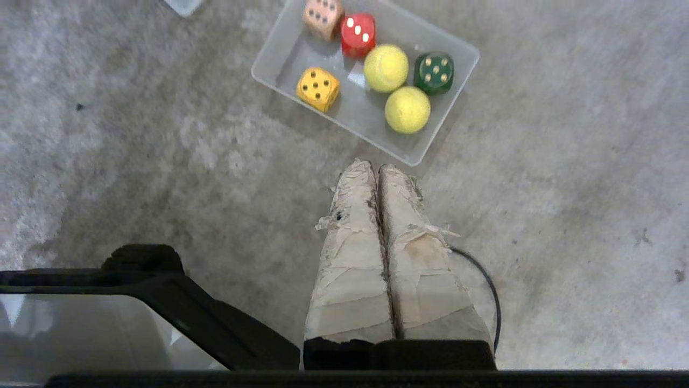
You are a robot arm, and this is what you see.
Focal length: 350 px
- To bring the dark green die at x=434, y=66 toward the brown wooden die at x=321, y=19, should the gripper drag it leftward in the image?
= yes
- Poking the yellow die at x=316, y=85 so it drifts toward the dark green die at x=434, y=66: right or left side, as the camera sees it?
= left
